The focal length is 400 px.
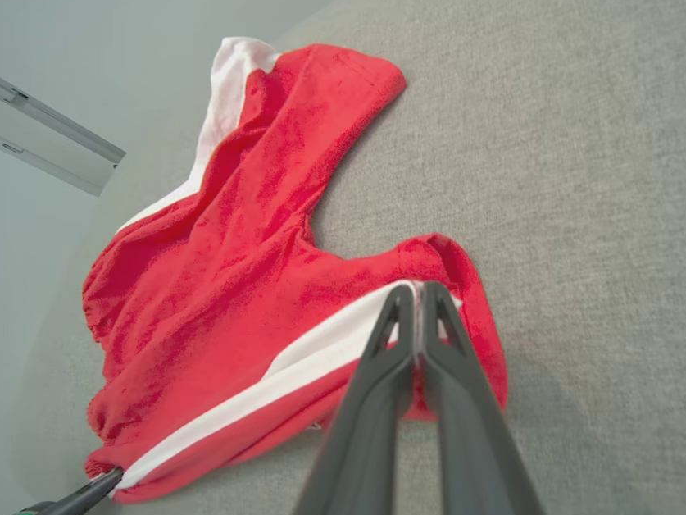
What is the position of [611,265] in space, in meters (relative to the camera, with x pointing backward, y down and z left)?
(-0.129, 0.003, -0.093)

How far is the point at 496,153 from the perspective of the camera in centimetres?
17.6

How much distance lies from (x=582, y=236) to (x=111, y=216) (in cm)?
54.8

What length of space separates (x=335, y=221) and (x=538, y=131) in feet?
0.377

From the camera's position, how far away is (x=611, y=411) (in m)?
0.116

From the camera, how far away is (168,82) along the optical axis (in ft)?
3.009

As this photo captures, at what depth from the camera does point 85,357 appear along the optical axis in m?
0.421

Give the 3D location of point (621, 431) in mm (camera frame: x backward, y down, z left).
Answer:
(-113, 55, -86)

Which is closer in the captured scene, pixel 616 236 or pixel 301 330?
pixel 616 236

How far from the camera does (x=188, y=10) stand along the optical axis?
0.751m

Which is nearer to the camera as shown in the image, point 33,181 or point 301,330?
point 301,330

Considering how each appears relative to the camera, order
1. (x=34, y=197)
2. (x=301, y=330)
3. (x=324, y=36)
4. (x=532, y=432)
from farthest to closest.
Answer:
(x=34, y=197)
(x=324, y=36)
(x=301, y=330)
(x=532, y=432)

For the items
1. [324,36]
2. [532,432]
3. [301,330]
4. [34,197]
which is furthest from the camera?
[34,197]

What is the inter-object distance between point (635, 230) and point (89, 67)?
3.502 feet

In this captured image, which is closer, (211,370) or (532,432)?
(532,432)

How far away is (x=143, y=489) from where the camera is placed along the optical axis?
0.884ft

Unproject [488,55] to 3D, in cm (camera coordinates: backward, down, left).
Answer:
(-20.3, -10.6, -7.6)

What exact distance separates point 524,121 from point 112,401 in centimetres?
31.4

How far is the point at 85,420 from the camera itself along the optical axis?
373mm

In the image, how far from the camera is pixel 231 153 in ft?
0.969

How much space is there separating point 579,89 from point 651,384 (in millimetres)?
123

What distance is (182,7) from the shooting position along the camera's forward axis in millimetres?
748

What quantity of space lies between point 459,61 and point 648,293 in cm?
15.8
